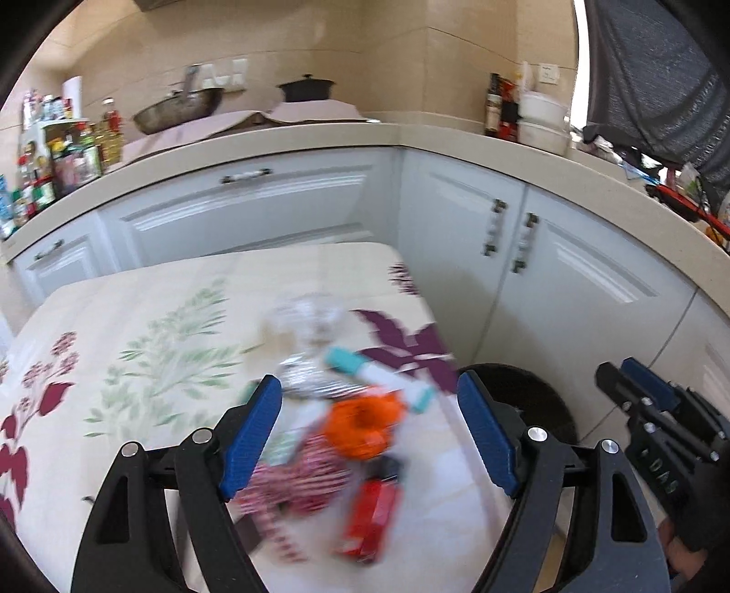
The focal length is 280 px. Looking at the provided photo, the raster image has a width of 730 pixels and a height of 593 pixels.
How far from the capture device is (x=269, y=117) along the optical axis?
0.523 meters

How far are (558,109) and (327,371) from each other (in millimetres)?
953

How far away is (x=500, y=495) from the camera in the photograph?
138 mm

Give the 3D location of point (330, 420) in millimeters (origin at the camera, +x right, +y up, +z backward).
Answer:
(-23, -68, -155)

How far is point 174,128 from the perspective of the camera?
510mm

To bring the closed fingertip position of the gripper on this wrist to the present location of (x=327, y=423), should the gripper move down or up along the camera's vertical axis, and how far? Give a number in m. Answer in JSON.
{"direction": "down", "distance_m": 0.035}

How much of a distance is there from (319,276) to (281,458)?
0.763ft

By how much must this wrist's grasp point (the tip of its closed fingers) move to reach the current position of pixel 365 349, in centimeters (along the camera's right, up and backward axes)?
(-0.3, -0.3, -11.5)

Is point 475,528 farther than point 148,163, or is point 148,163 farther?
point 148,163

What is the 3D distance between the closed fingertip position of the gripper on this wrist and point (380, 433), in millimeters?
49

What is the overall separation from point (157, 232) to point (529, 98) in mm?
1100

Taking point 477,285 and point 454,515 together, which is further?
point 477,285

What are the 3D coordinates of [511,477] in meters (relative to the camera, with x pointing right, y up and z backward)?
(0.040, -0.048, -0.060)

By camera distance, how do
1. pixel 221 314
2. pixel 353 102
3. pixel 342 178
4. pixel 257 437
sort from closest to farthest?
pixel 257 437 < pixel 221 314 < pixel 342 178 < pixel 353 102

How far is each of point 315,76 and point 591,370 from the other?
1321 millimetres

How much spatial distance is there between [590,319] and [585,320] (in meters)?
0.011

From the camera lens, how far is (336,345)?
24.9 centimetres

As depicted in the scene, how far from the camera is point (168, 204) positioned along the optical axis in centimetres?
49.1

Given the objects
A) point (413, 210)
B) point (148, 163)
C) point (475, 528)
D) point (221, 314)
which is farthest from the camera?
point (413, 210)

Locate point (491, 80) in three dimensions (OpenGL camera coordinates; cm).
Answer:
(39.2, 72.4, -61.0)

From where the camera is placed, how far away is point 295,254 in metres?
0.389

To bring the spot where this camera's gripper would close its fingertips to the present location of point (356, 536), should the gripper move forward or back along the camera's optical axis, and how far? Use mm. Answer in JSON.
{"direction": "back", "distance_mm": 22}

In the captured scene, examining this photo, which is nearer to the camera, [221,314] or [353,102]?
[221,314]

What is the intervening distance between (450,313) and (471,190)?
0.324m

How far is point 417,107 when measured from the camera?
2.314 feet

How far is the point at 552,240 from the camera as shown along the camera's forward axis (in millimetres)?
391

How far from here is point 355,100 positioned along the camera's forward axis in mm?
985
